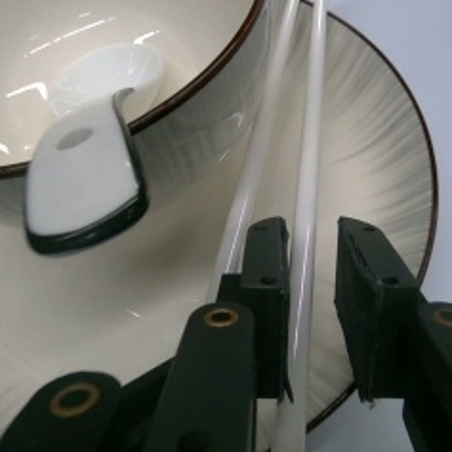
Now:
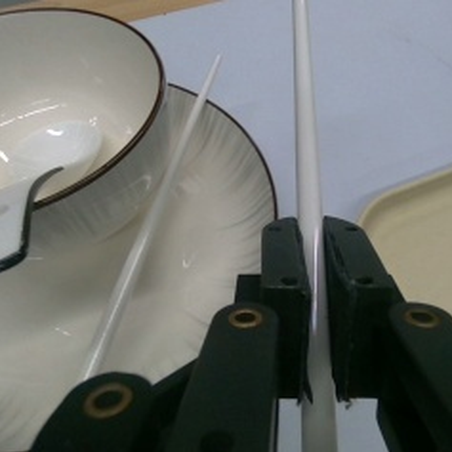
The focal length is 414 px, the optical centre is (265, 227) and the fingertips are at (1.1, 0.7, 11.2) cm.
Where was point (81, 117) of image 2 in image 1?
[133, 34]
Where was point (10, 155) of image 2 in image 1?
[50, 89]
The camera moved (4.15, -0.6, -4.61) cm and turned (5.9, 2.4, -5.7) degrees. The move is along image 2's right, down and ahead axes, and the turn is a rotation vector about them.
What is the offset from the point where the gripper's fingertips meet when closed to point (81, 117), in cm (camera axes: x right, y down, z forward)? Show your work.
In image 1: (133, 34)
Lens distortion: small
Without the rotation = (133, 34) rotated by (-5.9, -2.4, 5.7) degrees = (137, 69)
Disparity in x = 137 - 81 = 56 px
Pixels from centre = 137 - 265 = -128 px
Depth = (focal length × move right - pixels from centre × move ahead) / disparity = (414 × 4.15 - (-128) × (-4.61)) / 56 = (1718.1 - 590.08) / 56 = 1128.02 / 56 = 20.1 cm
Right of the camera = (x - centre x) × depth / focal length = (81 - 265) × 20.1 / 414 = -8.9 cm
Down from the camera = (y - centre y) × depth / focal length = (117 - 227) × 20.1 / 414 = -5.3 cm
Offset = (right, down, depth) - fingertips = (-8.9, -5.3, 20.1) - (1.1, 0.7, 11.2) = (-10.0, -6.0, 8.9) cm
If I closed now, would that point be between the fingertips? no
